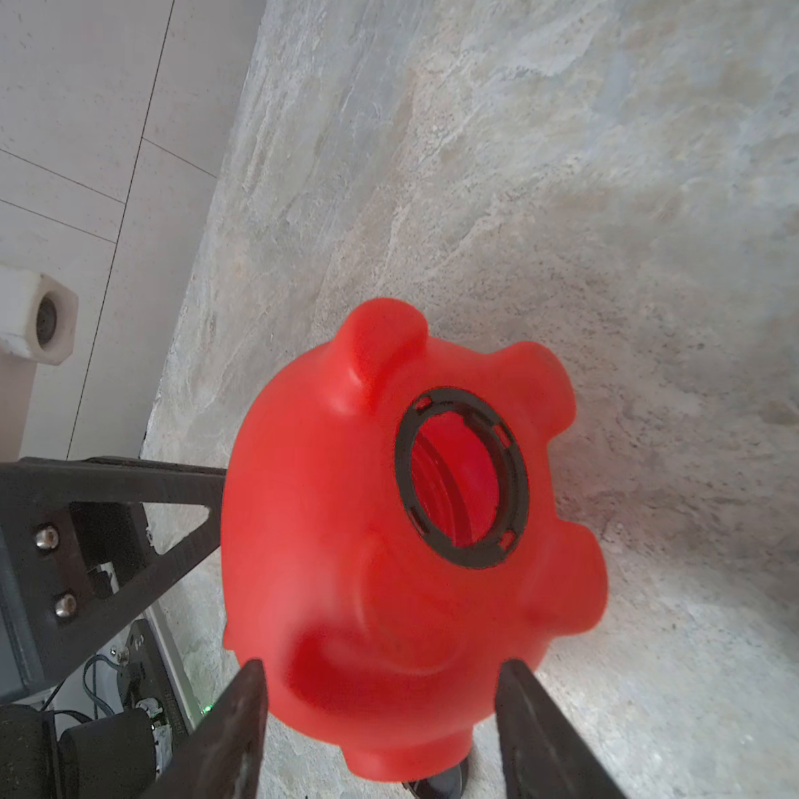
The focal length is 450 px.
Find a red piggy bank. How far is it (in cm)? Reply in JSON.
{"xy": [408, 570], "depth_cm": 9.2}
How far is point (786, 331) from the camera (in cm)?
12.6
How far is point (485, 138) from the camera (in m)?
0.205
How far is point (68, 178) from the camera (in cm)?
43.0
